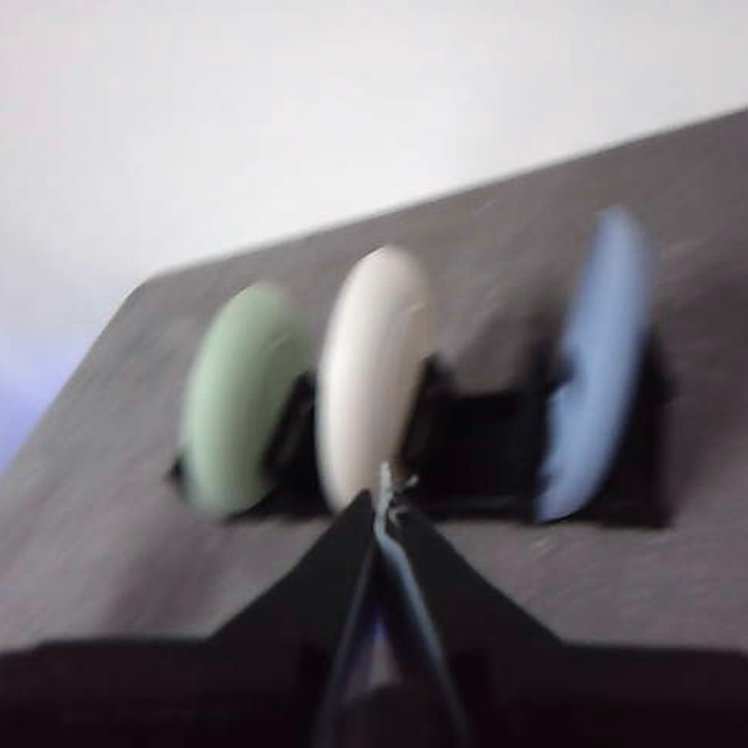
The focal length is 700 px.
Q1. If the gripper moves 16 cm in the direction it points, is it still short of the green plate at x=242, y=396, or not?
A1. Yes.

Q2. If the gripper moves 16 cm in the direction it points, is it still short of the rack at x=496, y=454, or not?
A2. Yes.

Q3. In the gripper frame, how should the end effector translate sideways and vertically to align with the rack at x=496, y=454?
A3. Right by 9.0 cm and down by 18.7 cm.

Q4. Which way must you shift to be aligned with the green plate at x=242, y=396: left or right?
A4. Left.

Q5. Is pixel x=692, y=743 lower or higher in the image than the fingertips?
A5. Lower.

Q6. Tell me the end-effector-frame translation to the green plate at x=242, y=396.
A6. Left by 10.6 cm, down by 13.8 cm and forward by 37.6 cm.

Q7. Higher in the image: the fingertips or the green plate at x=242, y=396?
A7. The green plate at x=242, y=396.

